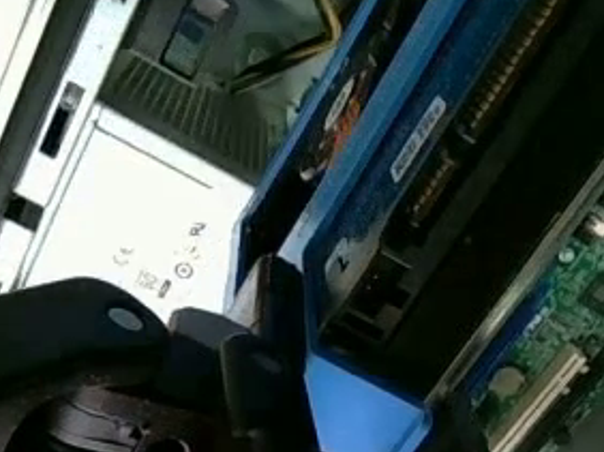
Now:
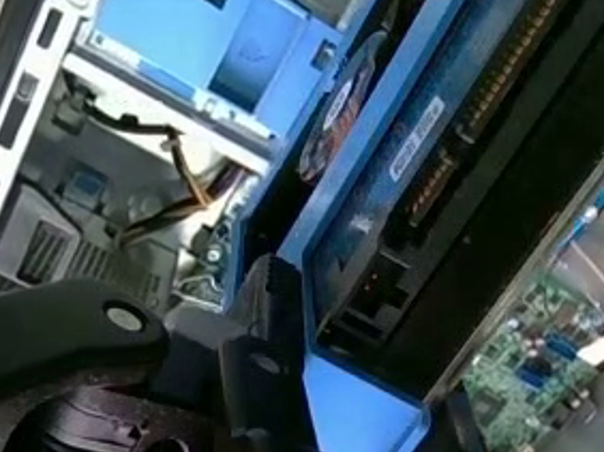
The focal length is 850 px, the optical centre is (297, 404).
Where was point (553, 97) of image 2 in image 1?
moved
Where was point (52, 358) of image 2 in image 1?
on the gripper
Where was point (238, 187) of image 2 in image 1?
hidden
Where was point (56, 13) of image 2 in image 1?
out of view
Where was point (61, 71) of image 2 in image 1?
out of view
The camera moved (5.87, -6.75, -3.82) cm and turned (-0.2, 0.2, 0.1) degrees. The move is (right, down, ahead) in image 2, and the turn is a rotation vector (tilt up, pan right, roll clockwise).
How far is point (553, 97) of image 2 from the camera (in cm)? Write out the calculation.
In image 1: it moved, so can't triangulate
Estimated depth ≈ 12.1 cm
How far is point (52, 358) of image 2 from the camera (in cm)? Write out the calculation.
In image 1: it moves with the camera, so can't triangulate
Estimated depth ≈ 9.4 cm
